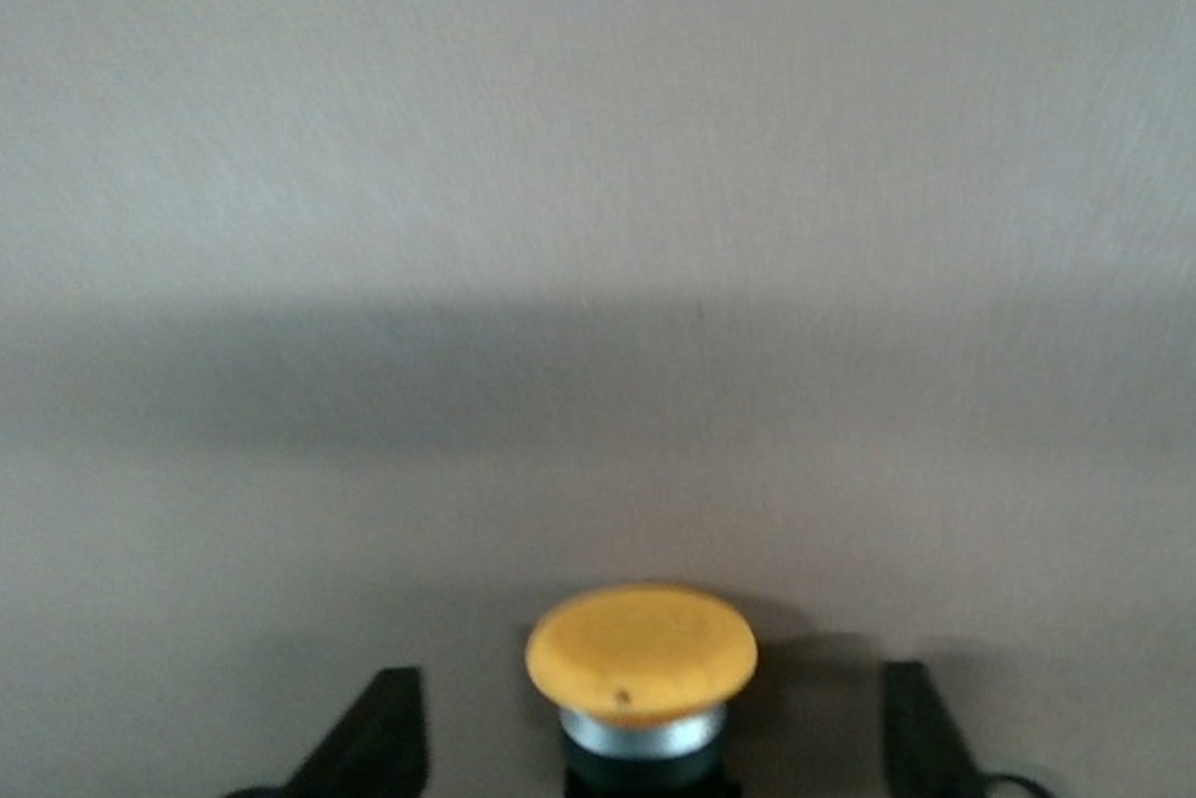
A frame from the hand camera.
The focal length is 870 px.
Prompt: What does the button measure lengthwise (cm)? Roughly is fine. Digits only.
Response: 4

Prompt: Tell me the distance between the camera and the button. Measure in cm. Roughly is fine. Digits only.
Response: 14

